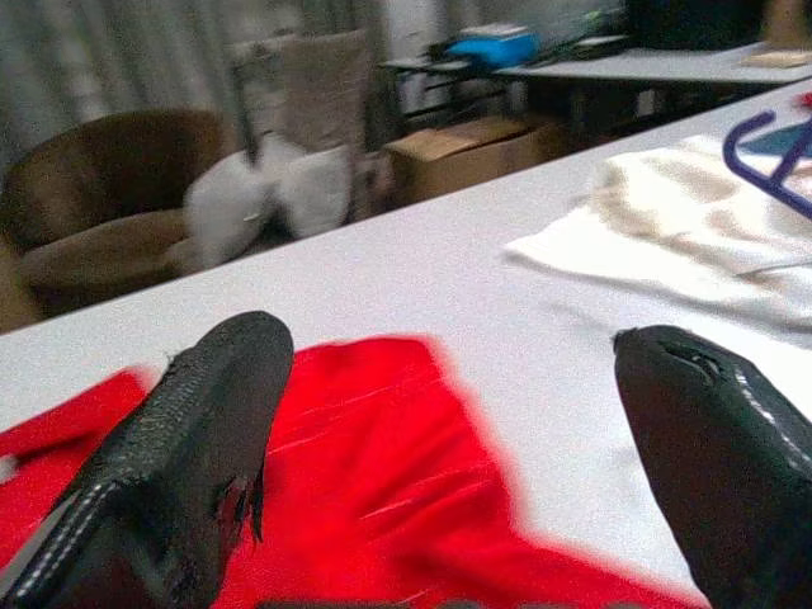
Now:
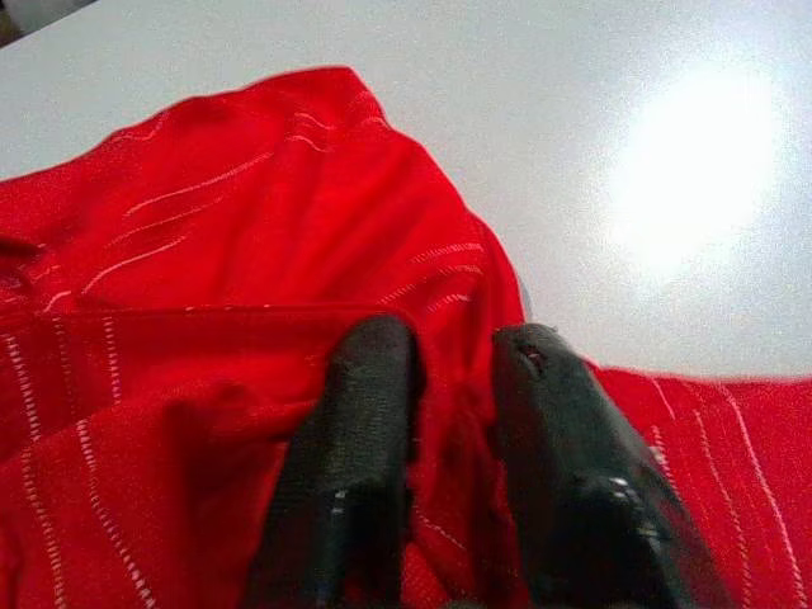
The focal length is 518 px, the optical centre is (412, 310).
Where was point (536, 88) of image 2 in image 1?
[548, 375]
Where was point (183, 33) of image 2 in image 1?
[332, 292]
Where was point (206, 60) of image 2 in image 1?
[345, 314]
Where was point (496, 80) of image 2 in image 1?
[525, 366]
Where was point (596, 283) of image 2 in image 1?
[562, 503]
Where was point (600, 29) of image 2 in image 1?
[594, 344]
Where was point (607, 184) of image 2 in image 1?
[579, 445]
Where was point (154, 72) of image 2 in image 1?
[311, 315]
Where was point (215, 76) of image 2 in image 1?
[350, 326]
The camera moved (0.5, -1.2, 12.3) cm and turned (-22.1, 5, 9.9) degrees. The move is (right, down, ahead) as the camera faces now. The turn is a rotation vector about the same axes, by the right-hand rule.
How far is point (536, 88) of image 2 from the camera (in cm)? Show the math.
Same point in image 1: (548, 375)
Lens distortion: small
With the camera's turn undone = (548, 375) rotated by (22.1, -5, -9.9) degrees = (496, 152)
Parallax in y = 152 - 88 = 64 px
Pixels from centre = 152 - 310 = -158 px
Depth = (focal length * move down - pixels from centre * move ahead) / parallax = (518 * (-1.2) - (-158) * 12.3) / 64 = (-621.6 - (-1943.4)) / 64 = 1321.8 / 64 = 20.7 cm
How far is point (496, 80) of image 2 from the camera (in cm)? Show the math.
Same point in image 1: (525, 366)
Lens distortion: small
With the camera's turn undone = (525, 366) rotated by (22.1, -5, -9.9) degrees = (472, 146)
Parallax in y = 146 - 80 = 66 px
Pixels from centre = 146 - 310 = -164 px
Depth = (focal length * move down - pixels from centre * move ahead) / parallax = (518 * (-1.2) - (-164) * 12.3) / 66 = (-621.6 - (-2017.2)) / 66 = 1395.6 / 66 = 21.1 cm
